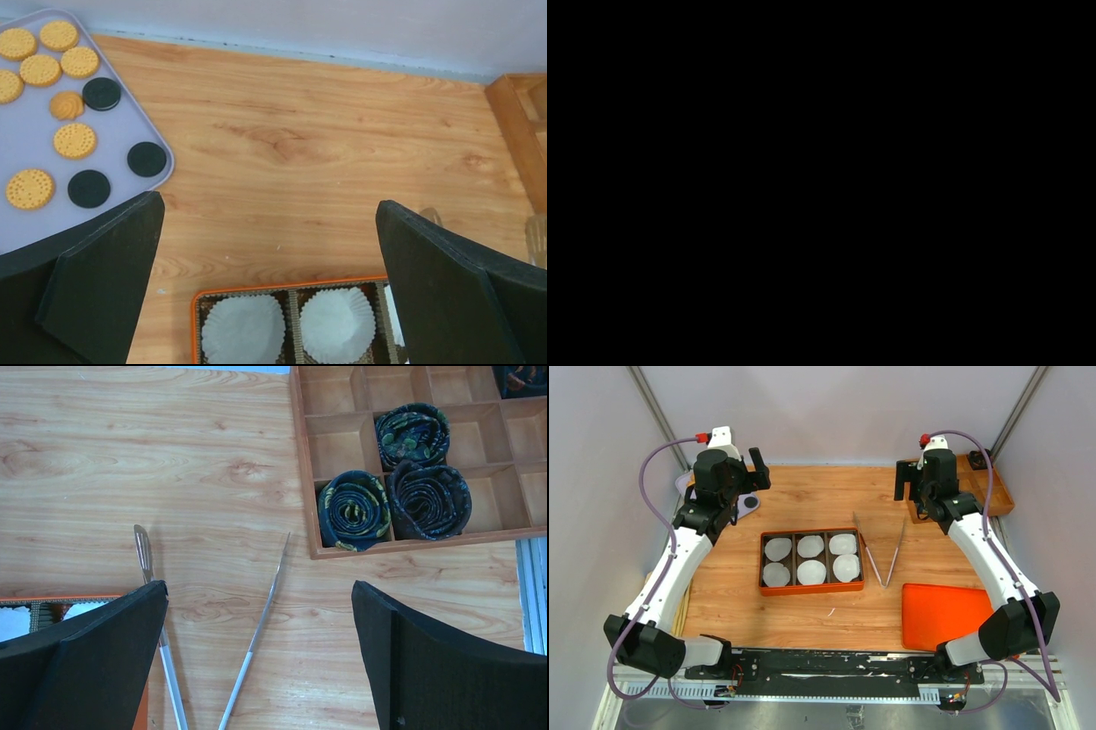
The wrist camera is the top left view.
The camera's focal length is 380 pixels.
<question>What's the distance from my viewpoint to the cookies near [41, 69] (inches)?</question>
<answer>Around 19.1 in.</answer>
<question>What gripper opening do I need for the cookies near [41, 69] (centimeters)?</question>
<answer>Around 5.1 cm.</answer>
